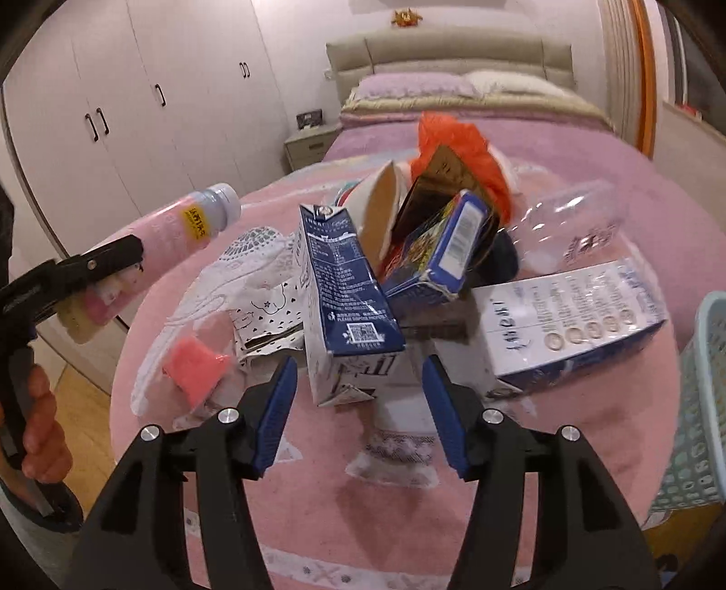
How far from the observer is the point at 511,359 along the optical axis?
0.378ft

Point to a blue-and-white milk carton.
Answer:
(350, 309)

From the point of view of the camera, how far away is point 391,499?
0.114 meters

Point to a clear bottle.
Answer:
[572, 227]

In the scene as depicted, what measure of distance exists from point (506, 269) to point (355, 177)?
24.3 cm

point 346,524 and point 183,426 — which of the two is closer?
point 346,524

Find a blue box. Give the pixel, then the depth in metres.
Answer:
[436, 254], 0.116 metres

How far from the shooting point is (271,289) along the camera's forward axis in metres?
0.226

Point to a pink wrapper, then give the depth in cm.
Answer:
(195,368), 17.6 cm

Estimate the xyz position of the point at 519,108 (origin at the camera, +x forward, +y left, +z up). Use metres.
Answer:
(1.101, -0.855, 1.021)

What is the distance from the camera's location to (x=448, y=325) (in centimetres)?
17.6

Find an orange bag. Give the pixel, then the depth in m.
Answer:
(459, 145), 0.178 m

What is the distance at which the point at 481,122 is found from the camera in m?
1.104

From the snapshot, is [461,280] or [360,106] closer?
[461,280]

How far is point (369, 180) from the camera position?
0.590 feet

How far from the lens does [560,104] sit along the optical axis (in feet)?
3.362

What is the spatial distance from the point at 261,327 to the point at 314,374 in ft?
0.298

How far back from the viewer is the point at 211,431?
6.4cm

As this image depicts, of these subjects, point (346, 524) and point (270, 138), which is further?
point (270, 138)

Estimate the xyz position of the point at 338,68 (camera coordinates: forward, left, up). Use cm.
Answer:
(156.0, 18.1, 166.0)

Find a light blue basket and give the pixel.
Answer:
(700, 409)

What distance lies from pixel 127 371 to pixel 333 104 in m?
2.396

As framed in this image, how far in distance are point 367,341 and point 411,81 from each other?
1.721 metres
